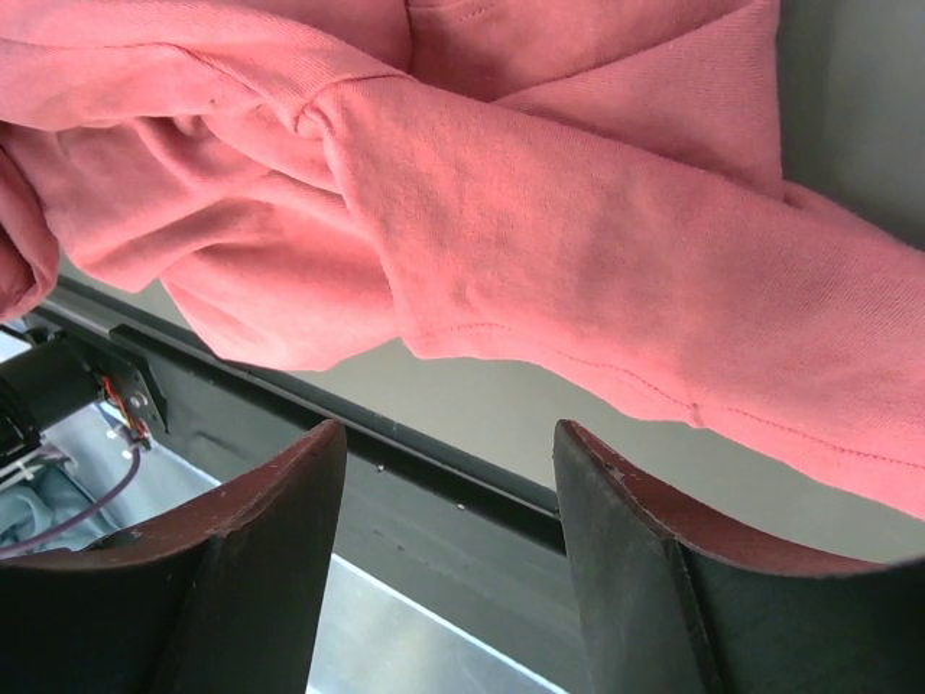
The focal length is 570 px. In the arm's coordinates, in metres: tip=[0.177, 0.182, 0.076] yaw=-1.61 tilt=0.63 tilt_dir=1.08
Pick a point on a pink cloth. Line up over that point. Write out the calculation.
Pink cloth: pixel (541, 184)
Going straight down, the gripper lands at: (529, 345)
Offset right in the image ~ 0.006 m
Offset up in the image ~ 0.057 m
Image right, in the arm's axes = (cos(yaw), sin(yaw)) = (cos(-1.61), sin(-1.61)) = (-0.039, -0.999)
Image up, in the arm's axes = (-sin(yaw), cos(yaw)) = (0.999, -0.039)
Move = offset right * image right + offset up * image up = 0.006 * (-0.039, -0.999) + 0.057 * (0.999, -0.039) = (0.057, -0.008) m
Target = tip + move = (0.177, 0.182) + (0.057, -0.008) = (0.234, 0.174) m
Length of the move = sqrt(0.057**2 + (-0.008)**2) = 0.058 m
Already lined up (within 0.02 m)? 0.058 >= 0.02, so no
